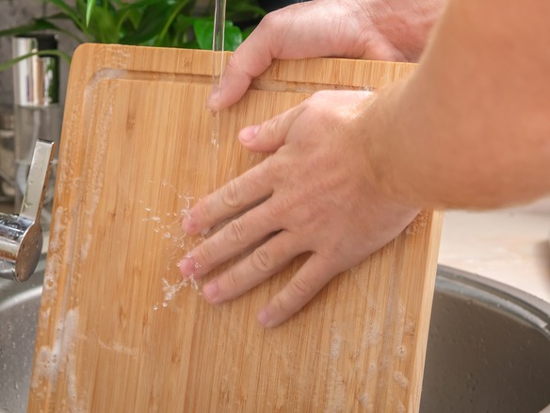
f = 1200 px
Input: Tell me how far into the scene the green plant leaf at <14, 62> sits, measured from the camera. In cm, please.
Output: 119.9
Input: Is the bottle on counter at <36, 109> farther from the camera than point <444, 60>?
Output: Yes.
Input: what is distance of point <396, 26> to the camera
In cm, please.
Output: 100.9
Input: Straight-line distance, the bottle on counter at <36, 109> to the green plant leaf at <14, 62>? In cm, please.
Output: 6.0
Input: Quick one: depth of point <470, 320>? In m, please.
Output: 1.135
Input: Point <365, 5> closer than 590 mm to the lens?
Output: No.
